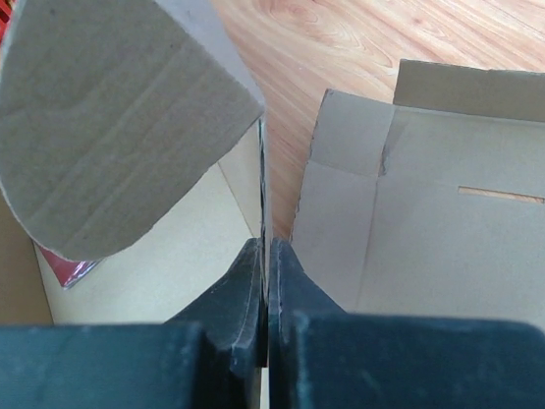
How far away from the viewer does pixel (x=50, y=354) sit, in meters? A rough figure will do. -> ~0.03 m
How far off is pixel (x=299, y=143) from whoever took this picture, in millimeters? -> ~360 mm
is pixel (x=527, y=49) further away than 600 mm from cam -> nope
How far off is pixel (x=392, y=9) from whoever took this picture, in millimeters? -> ~390 mm
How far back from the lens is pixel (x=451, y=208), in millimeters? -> ~318 mm
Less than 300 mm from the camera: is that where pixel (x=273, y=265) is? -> yep
